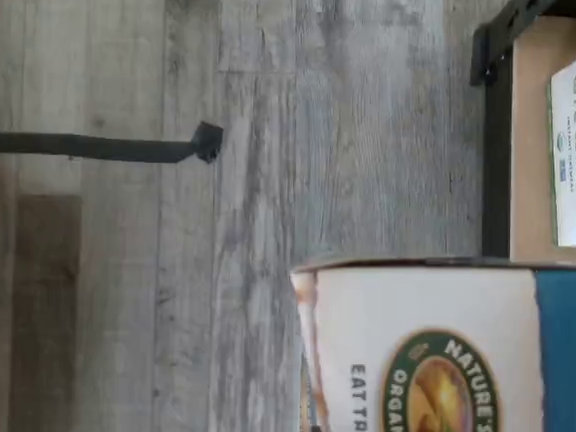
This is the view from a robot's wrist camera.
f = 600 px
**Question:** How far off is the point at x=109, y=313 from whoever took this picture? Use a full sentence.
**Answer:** The range from the camera to the point at x=109, y=313 is 515 mm.

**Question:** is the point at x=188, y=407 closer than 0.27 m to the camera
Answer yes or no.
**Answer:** No

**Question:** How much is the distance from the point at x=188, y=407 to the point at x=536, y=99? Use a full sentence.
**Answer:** The vector from the point at x=188, y=407 to the point at x=536, y=99 has a length of 369 mm.

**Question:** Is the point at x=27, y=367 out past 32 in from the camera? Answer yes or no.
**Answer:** No

